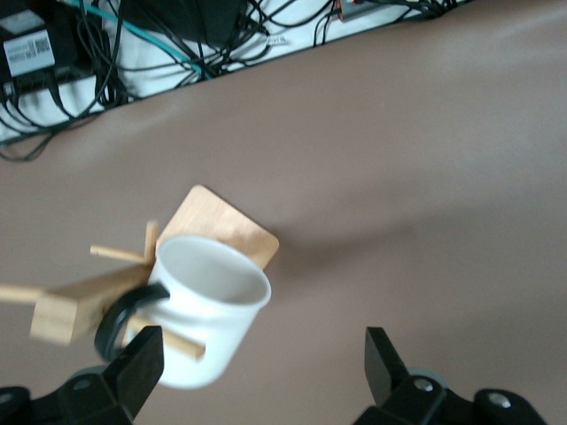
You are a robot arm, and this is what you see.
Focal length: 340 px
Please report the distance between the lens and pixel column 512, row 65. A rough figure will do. 507mm
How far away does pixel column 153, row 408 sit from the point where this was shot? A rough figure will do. 543mm
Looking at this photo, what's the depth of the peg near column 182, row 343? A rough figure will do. 203mm
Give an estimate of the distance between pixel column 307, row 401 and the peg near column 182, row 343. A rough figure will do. 400mm
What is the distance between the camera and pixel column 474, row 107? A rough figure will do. 511mm
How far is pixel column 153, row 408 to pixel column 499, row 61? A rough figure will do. 756mm
